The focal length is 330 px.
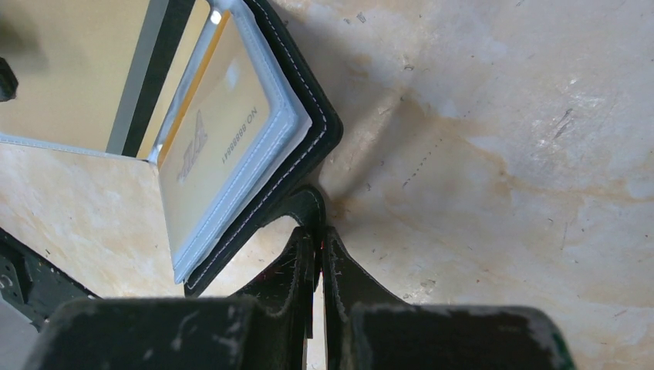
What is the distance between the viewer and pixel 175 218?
0.433 ft

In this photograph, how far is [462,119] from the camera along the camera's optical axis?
109 millimetres

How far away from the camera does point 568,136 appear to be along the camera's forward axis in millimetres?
99

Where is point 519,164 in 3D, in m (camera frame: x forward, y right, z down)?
(0.108, 0.063, -0.007)

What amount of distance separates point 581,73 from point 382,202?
0.244ft

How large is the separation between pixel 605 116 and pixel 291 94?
8.9 cm

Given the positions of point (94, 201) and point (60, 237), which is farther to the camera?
point (60, 237)

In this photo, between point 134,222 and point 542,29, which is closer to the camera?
point 542,29

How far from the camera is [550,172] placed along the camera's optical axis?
10.5cm

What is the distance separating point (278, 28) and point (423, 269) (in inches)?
4.23

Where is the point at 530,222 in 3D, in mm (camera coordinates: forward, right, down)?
(114, 70, 12)

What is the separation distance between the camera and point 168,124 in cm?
14.5

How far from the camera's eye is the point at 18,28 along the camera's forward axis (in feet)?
0.350

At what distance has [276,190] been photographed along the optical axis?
0.309 ft

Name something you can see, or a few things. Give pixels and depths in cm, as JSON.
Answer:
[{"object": "black cover", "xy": [308, 146], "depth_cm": 8.7}]

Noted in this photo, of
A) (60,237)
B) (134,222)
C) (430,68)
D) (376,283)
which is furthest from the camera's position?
(60,237)

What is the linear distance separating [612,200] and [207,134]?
0.134 metres

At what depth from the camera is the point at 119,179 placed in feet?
0.643
